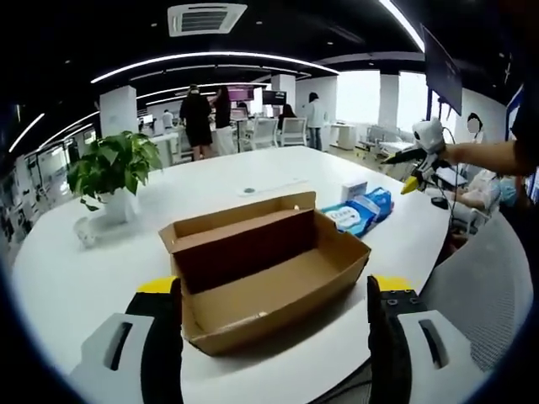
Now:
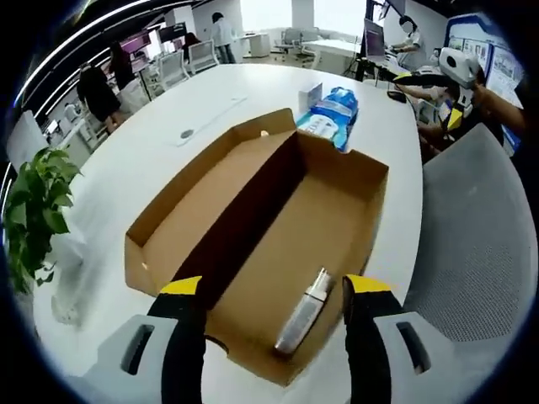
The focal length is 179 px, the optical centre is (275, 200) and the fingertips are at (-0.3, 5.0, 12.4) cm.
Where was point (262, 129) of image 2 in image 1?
[295, 203]
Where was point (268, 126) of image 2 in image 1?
[299, 202]
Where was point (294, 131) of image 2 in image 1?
[311, 209]
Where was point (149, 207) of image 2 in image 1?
[198, 218]
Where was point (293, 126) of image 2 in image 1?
[313, 206]
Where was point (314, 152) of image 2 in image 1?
[322, 230]
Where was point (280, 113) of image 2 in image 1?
[308, 194]
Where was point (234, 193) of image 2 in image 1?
[248, 228]
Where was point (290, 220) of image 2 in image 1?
[283, 271]
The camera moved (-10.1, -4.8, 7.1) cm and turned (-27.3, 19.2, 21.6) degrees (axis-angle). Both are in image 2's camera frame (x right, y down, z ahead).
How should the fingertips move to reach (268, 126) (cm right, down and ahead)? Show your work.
In image 1: (299, 202)
Lens distortion: small
Corrected for the turn = (299, 202) rotated by (27.3, -19.2, -21.6) degrees = (219, 113)
Disparity in x = 219 - 268 = -49 px
Pixels from centre = 219 - 275 = -56 px
Depth = (focal length * move right - pixels from centre * move ahead) / disparity = (179 * (-10.1) - (-56) * 7.1) / (-49) = (-1807.9 - (-397.6)) / (-49) = -1410.3 / (-49) = 28.8 cm
Right of the camera ~ -1.3 cm
Down from the camera ~ -12.8 cm
Offset = (right, down, depth) - fingertips = (-1.3, -12.8, 28.8) - (-0.3, 5.0, 12.4) = (-1.0, -17.8, 16.4) cm
Is that point where the fingertips would close? no
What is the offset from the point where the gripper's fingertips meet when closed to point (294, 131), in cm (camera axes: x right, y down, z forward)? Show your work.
In image 1: (311, 209)
Lens distortion: small
Corrected for the turn = (311, 209) rotated by (27.3, -19.2, -21.6) degrees = (235, 117)
Disparity in x = 235 - 294 = -59 px
Pixels from centre = 235 - 275 = -40 px
Depth = (focal length * move right - pixels from centre * move ahead) / disparity = (179 * (-10.1) - (-40) * 7.1) / (-59) = (-1807.9 - (-284)) / (-59) = -1523.9 / (-59) = 25.8 cm
Right of the camera ~ 2.8 cm
Down from the camera ~ -10.6 cm
Offset = (right, down, depth) - fingertips = (2.8, -10.6, 25.8) - (-0.3, 5.0, 12.4) = (3.1, -15.6, 13.4) cm
Is that point where the fingertips would close? no
